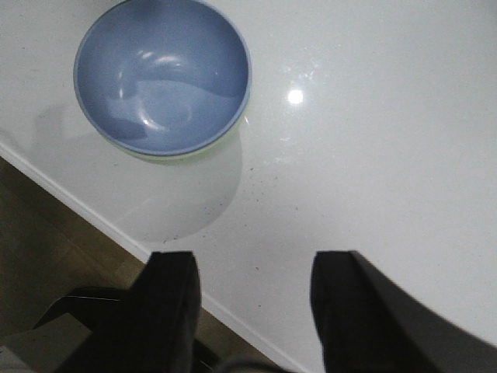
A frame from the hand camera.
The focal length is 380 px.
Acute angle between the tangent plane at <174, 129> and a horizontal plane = 10 deg
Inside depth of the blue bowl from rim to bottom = 6 cm
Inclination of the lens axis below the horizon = 71 deg
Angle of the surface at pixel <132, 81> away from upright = 46 deg
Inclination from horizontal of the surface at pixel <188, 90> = 12 deg
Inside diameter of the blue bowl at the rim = 13 cm
